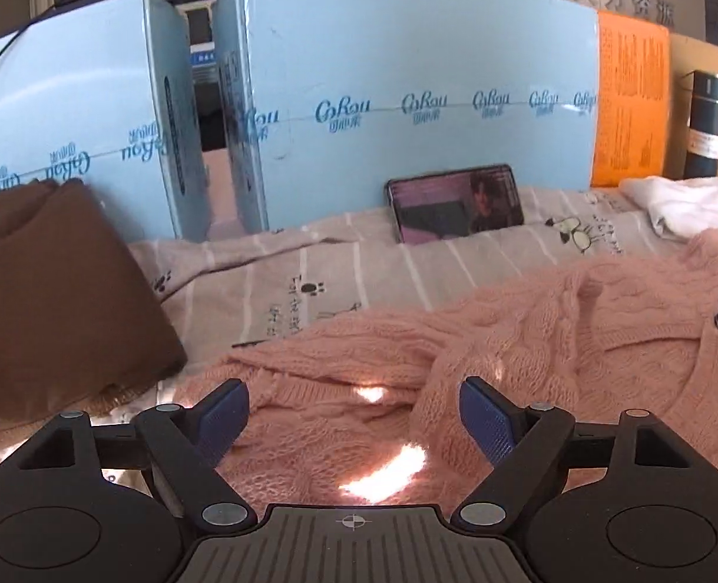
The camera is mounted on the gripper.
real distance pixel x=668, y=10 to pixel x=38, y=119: 643 centimeters
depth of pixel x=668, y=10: 369 centimeters
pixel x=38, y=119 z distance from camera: 30 centimeters
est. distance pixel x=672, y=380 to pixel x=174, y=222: 41 centimeters
